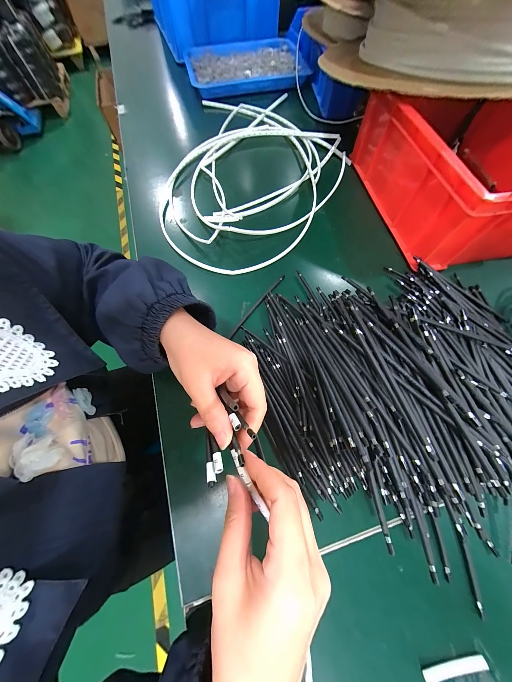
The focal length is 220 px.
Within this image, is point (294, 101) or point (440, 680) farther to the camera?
point (294, 101)

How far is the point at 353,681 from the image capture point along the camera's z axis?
0.19 metres

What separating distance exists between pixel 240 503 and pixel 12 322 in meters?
0.24

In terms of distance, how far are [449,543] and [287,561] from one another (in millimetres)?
225

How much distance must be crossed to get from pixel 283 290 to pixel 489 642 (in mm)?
420

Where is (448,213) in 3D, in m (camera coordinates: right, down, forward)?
(0.253, -0.168, 0.283)

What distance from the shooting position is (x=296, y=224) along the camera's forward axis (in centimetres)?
39.5

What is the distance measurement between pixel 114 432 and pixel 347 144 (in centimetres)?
75.2

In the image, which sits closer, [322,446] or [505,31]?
[322,446]

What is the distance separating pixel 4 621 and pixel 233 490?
16.6 centimetres

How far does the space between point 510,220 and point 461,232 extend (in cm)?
5.2

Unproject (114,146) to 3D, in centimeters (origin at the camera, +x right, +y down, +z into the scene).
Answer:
(-113.9, -156.7, 173.0)

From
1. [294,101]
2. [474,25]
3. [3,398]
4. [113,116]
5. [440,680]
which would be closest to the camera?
[3,398]

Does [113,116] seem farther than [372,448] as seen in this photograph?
Yes

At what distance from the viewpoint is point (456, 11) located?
11.15 inches

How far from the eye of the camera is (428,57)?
32.7cm

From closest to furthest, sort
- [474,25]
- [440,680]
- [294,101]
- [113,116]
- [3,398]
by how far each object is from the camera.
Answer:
[3,398] → [440,680] → [474,25] → [294,101] → [113,116]

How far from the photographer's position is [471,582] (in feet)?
0.69

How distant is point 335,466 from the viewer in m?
0.23

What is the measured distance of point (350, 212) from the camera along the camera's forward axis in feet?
1.39

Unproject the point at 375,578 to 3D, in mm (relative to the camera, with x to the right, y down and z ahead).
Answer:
(118, 235, 212)

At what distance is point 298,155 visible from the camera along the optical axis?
1.647ft

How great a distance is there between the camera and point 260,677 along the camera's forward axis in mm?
111
